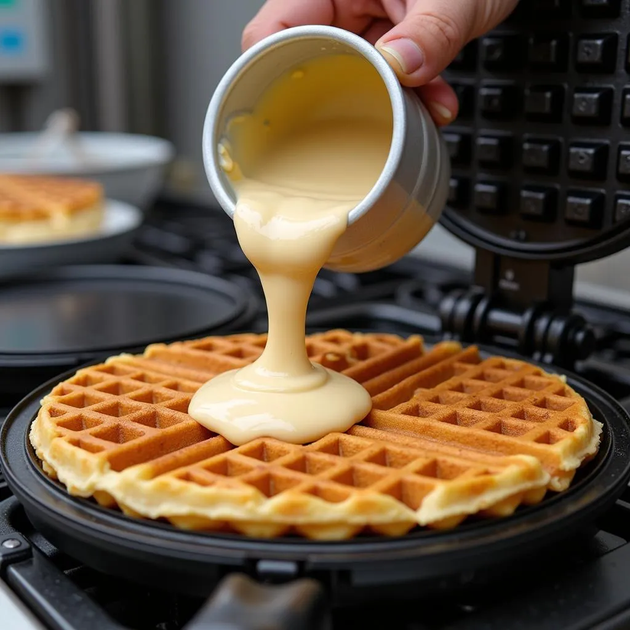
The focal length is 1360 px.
the waffle at (330,480) measured length: 7.2 inches
the metal measuring cup span across: 2.9 inches
the metal measuring cup range from camera: 17.7 inches
measured depth of the waffle at (330,480): 16.2 inches
